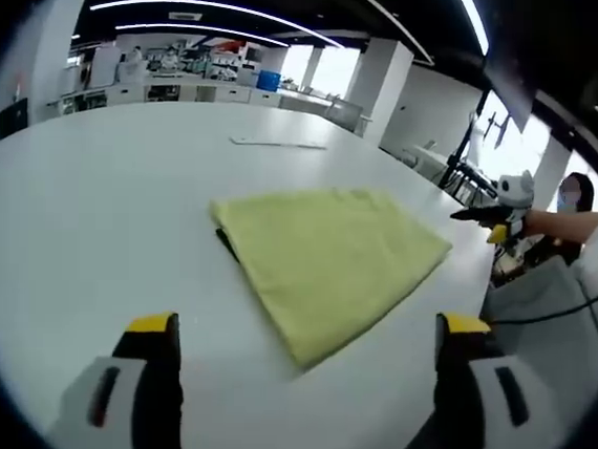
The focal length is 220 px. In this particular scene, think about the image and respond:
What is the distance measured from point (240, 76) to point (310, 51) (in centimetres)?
469.0

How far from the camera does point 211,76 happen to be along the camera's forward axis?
15.585ft

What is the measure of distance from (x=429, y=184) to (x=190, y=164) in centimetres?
81.1

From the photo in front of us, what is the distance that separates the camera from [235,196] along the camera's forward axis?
30.4cm

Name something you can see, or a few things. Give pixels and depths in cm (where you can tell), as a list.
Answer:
- yellow garment (323, 260): 24.6 cm
- white table (87, 219)
- person (579, 204)
- dark cable (549, 317)
- thin dark strip (223, 240): 23.2 cm

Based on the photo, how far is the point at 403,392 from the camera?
5.36 inches

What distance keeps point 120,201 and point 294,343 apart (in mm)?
273

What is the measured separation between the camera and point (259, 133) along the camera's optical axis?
590 millimetres

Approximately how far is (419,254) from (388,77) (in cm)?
470.4

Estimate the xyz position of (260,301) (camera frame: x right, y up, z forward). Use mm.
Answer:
(-34, -68, 185)

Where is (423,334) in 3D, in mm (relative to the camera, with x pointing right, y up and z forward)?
(137, -122, 194)

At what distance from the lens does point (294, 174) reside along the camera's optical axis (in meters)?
0.419

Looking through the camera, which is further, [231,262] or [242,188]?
[242,188]

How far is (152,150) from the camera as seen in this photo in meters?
0.355

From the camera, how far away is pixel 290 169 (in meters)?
0.436

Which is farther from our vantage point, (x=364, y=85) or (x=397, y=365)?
(x=364, y=85)

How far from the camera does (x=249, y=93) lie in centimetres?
212.3

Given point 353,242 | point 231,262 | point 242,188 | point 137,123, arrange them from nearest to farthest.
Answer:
1. point 231,262
2. point 353,242
3. point 242,188
4. point 137,123
